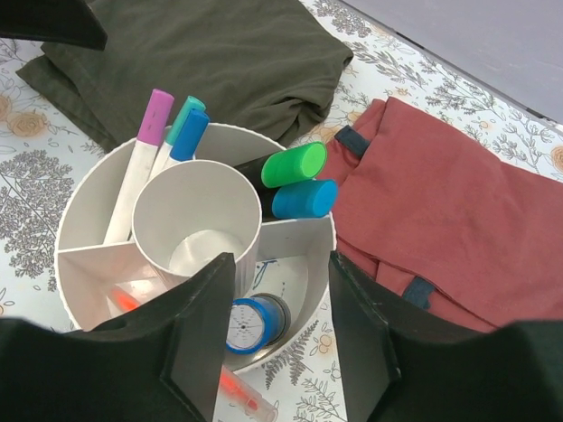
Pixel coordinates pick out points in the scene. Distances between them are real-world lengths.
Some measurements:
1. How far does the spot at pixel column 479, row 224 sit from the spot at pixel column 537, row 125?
Approx. 19.3 cm.
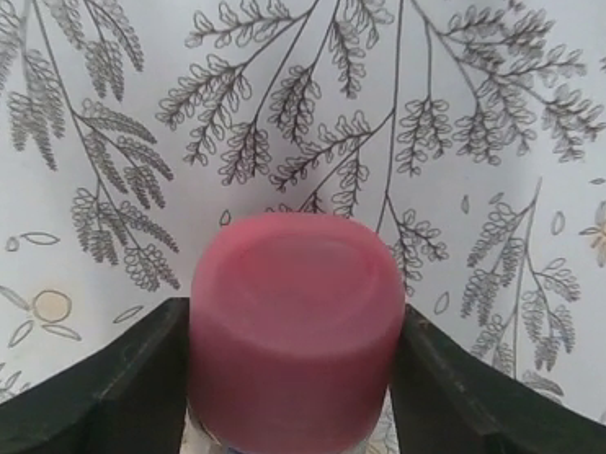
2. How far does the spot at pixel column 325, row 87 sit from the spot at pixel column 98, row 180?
Approx. 5.5 cm.
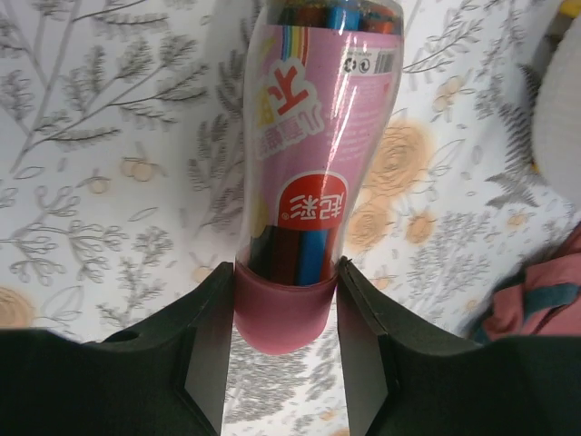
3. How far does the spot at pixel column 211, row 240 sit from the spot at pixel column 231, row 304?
Approx. 6.6 cm.
